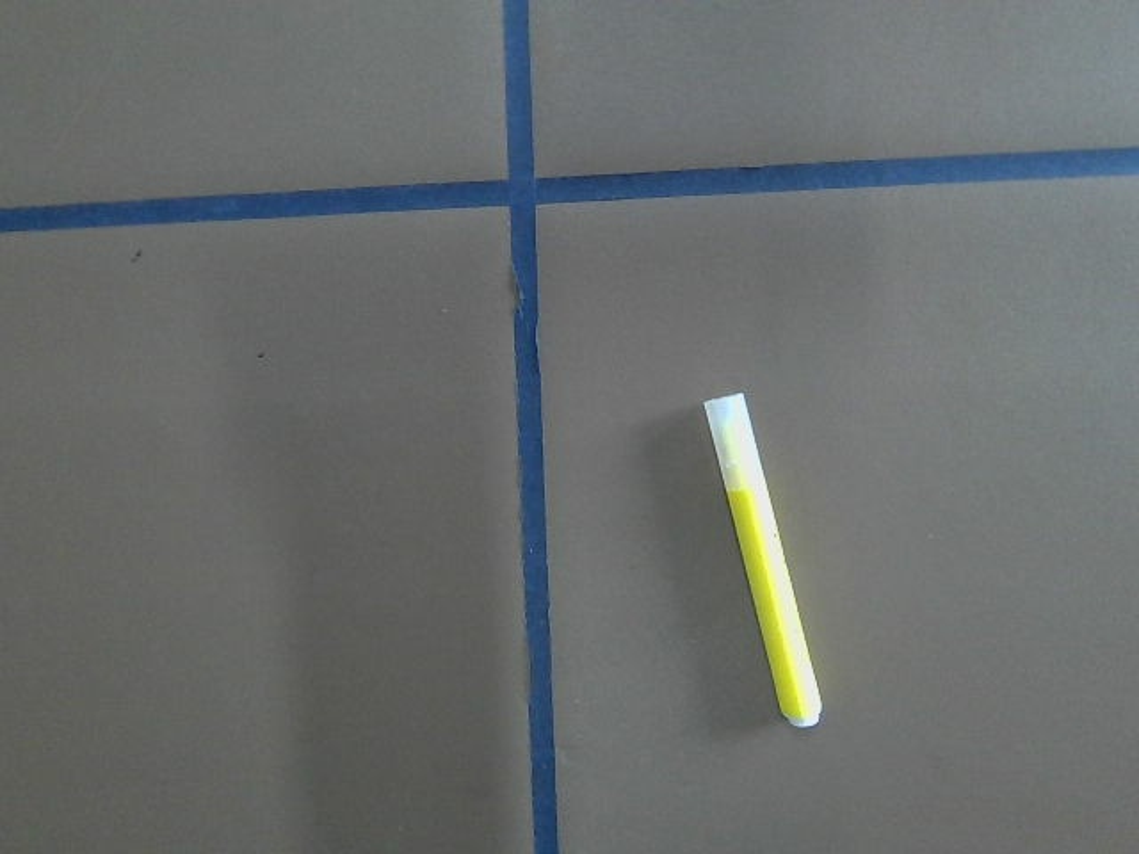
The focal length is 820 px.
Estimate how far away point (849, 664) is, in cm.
32.9
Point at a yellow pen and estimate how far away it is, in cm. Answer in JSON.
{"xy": [762, 563], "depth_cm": 32.0}
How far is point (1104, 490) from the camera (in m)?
0.318
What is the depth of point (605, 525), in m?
0.331
